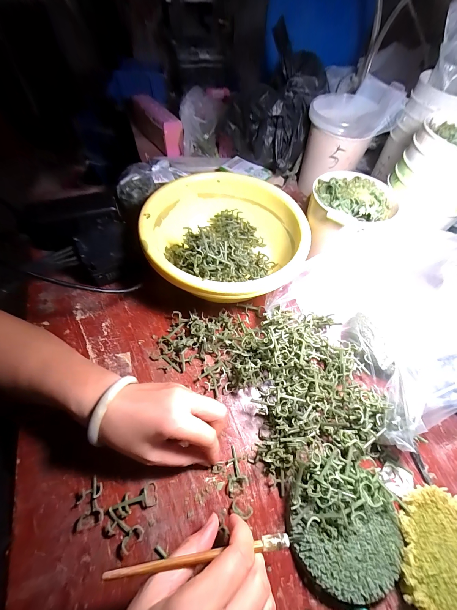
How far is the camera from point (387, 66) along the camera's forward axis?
84.2cm

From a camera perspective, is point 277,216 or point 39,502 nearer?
point 39,502

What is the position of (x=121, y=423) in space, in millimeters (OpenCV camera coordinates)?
(-94, 105, 208)

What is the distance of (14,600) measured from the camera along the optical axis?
0.612ft

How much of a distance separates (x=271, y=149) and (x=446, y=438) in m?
0.550

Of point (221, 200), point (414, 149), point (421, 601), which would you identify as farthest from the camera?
point (221, 200)

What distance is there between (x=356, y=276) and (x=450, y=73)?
32.7cm

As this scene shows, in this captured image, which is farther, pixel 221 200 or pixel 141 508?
pixel 221 200

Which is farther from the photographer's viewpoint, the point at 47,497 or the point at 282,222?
the point at 282,222

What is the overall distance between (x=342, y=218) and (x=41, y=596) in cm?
48.1

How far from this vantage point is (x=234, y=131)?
1.819ft

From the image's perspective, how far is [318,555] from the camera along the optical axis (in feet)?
0.633

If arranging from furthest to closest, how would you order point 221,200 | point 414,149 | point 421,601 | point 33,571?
point 221,200, point 414,149, point 33,571, point 421,601

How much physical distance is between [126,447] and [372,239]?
36.3 cm

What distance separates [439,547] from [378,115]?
54.6 cm

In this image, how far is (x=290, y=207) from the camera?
379 millimetres

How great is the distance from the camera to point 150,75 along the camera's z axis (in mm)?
733

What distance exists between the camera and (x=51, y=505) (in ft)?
0.739

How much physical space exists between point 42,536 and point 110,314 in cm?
24.7

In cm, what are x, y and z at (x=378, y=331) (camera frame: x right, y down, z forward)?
(19.6, 3.7, 31.0)

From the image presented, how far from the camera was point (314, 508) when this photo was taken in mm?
213

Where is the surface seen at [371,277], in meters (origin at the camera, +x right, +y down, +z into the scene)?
(0.196, -0.035, 0.332)

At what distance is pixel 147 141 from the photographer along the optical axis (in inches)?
27.15
